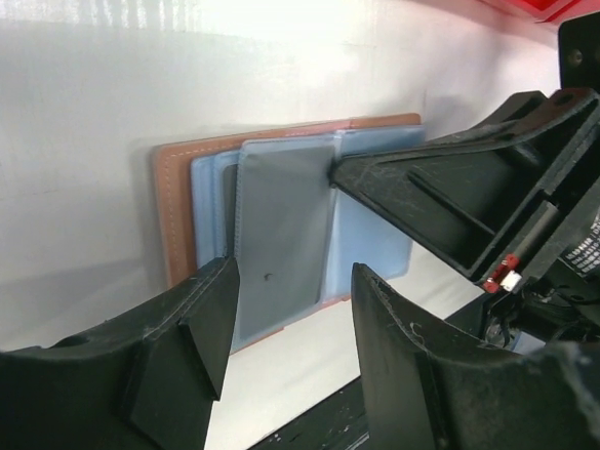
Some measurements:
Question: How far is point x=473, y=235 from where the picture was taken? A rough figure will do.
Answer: I'd estimate 19cm.

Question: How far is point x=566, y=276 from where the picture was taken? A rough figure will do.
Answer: I'd estimate 20cm.

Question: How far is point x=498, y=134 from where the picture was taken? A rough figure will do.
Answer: I'd estimate 19cm.

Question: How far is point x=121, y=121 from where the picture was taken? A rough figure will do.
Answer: I'd estimate 13cm.

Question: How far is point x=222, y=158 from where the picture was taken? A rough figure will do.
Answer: I'd estimate 16cm.

